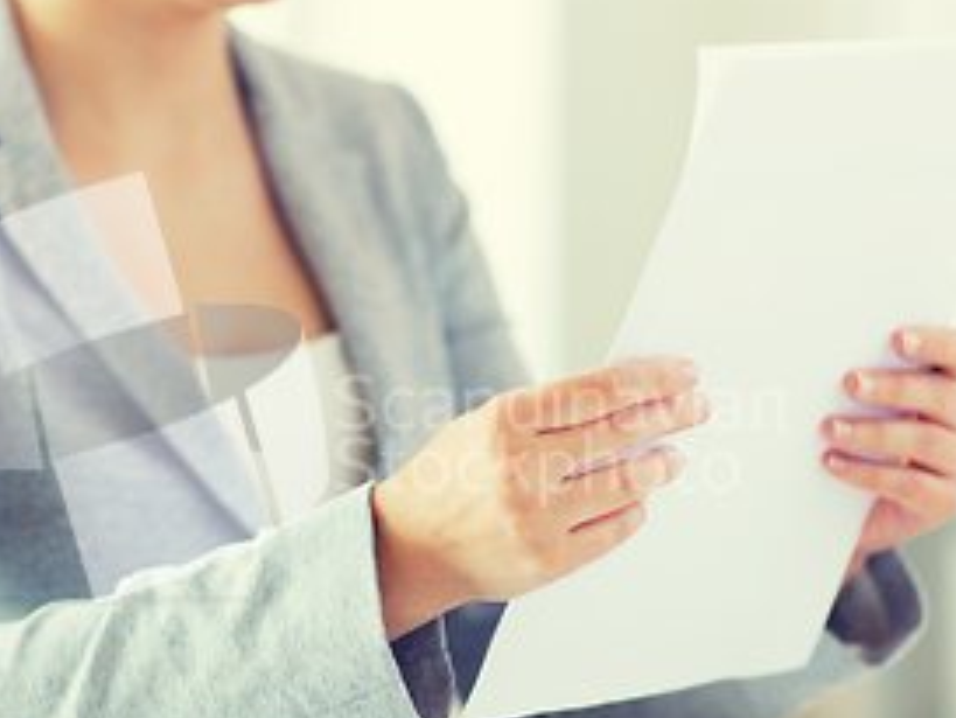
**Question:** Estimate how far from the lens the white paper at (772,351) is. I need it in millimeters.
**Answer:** Roughly 799 millimeters

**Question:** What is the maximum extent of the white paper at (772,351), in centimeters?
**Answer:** Roughly 29 centimeters

